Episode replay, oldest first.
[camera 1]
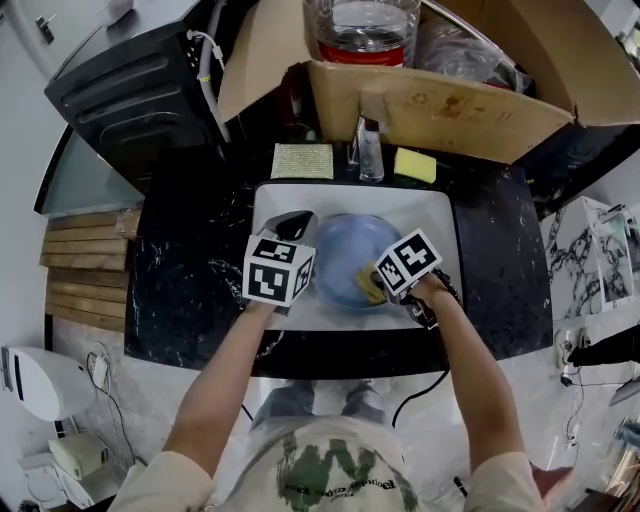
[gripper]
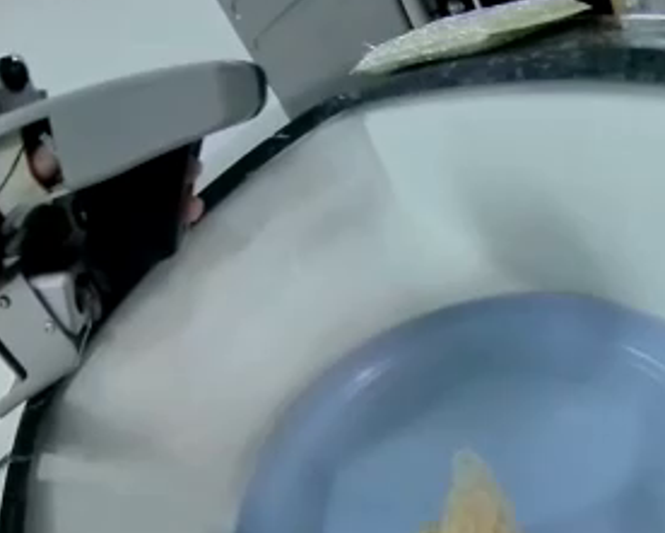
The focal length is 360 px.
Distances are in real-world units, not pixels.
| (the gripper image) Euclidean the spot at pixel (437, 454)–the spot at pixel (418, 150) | 20.5cm |
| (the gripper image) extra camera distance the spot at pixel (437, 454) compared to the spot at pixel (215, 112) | 3.0cm |
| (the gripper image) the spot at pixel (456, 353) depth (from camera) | 20.9cm |
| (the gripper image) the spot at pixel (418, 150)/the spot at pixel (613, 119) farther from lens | The spot at pixel (418, 150) |
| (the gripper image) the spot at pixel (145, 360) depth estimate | 25.5cm |
